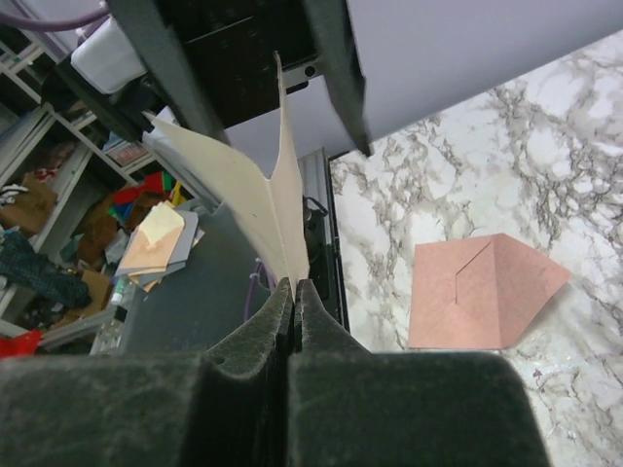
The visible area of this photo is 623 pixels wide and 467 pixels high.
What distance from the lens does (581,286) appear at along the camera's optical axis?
439 mm

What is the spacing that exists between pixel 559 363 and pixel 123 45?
0.556m

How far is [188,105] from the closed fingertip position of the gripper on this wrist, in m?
0.091

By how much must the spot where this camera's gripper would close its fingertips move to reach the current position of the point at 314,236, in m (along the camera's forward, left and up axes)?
(0.527, -0.006, 0.018)

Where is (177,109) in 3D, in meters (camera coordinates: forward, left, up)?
(0.166, 0.060, 0.055)

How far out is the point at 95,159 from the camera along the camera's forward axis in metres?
2.690

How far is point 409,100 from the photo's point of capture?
77.8 cm

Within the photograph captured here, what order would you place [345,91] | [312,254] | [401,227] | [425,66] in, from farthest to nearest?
1. [425,66]
2. [312,254]
3. [401,227]
4. [345,91]

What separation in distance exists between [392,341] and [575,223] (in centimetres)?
28.2

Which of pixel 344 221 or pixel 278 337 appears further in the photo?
pixel 344 221

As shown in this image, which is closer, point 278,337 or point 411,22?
point 278,337

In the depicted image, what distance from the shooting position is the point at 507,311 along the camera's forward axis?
0.460 meters

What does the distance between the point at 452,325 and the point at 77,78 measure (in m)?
0.538

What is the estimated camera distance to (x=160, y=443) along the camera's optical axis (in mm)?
30

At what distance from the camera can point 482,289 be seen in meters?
0.494

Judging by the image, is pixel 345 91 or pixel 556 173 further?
pixel 556 173

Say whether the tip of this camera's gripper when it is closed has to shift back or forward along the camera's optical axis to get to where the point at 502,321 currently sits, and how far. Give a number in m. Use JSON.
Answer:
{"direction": "forward", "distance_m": 0.308}

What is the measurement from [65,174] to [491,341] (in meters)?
2.574

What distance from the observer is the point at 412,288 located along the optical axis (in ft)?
1.791

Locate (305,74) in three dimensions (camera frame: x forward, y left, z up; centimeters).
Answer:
(22.0, 0.5, 9.4)

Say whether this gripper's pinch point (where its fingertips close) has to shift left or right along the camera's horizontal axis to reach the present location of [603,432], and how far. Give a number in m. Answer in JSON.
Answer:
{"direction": "right", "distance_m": 0.278}

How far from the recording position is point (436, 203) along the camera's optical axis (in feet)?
2.016

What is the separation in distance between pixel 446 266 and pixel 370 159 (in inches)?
12.05

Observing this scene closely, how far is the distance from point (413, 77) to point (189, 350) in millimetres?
667

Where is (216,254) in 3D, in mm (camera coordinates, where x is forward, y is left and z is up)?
(817, 210, -39)

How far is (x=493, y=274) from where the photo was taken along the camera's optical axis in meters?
0.498

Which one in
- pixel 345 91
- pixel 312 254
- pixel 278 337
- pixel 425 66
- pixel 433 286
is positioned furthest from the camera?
pixel 425 66
